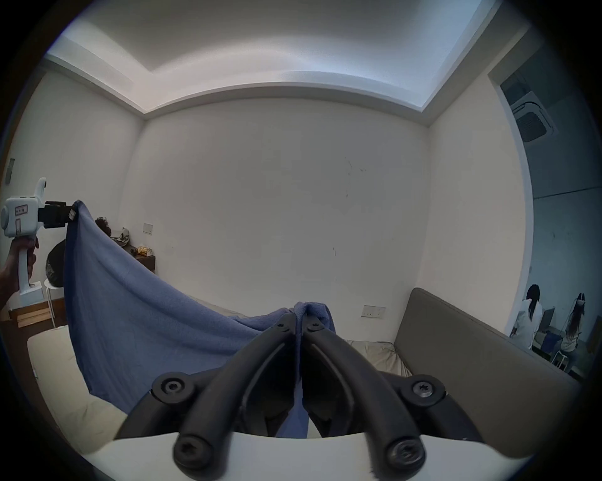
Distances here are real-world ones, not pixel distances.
(1) For the log: distance between pixel (x=219, y=279) and pixel (x=405, y=199)?
Solution: Straight line: 1537 mm.
(2) I want to know how far pixel (x=372, y=294) is from the camera.
Solution: 1180 mm.
(3) What's the depth to pixel (x=405, y=199)?
Solution: I'd say 1144 mm.
(4) What is the depth value of pixel (x=341, y=222)?
Solution: It's roughly 1194 mm from the lens.
(5) How far into the scene is pixel (x=219, y=279), counting from the camera?
Solution: Estimated at 1285 mm.
(6) In this photo, does pixel (x=387, y=127) lie less than 2000 mm from the point the shot was taken from?
Solution: yes
